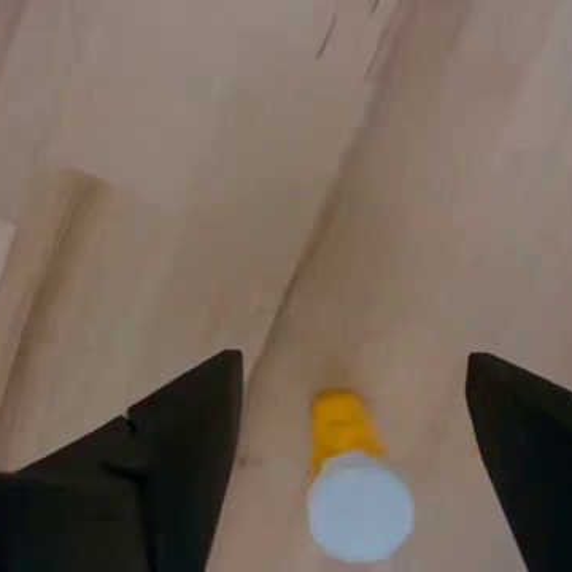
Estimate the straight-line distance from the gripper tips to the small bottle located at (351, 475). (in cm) about 2.9 cm
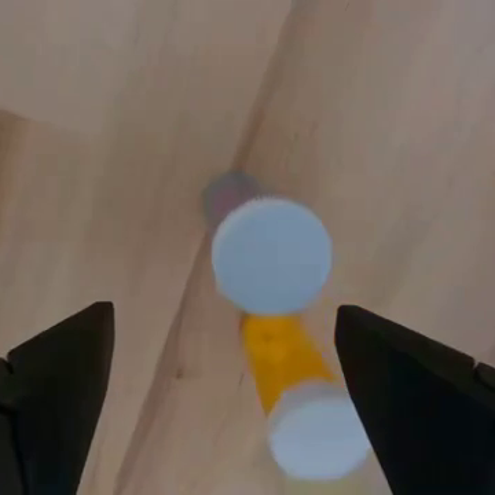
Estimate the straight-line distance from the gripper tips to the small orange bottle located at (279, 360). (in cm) about 3.1 cm
